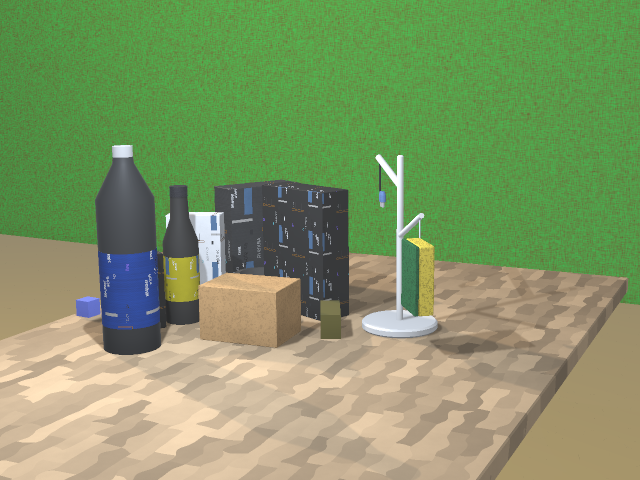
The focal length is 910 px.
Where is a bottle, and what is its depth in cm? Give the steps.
Location: (181, 262)
Endpoints: (178, 185), (183, 324)
Size in the image = sqrt((183 - 178)^2 + (324 - 185)^2) = 139 px
True size: about 23.3 cm
Depth = focal length * true size / size in the image = 910 * 23.3 / 139 = 152.5 cm
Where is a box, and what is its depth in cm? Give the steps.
Location: (308, 241)
Endpoints: (305, 184), (305, 316)
Size in the image = 316 - 184 = 132 px
True size: about 22.7 cm
Depth = focal length * true size / size in the image = 910 * 22.7 / 132 = 156.5 cm
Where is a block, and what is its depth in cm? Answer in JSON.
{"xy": [88, 307], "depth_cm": 157.6}
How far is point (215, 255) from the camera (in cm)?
158.8
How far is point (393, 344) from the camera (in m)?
1.409
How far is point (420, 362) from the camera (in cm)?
132.2
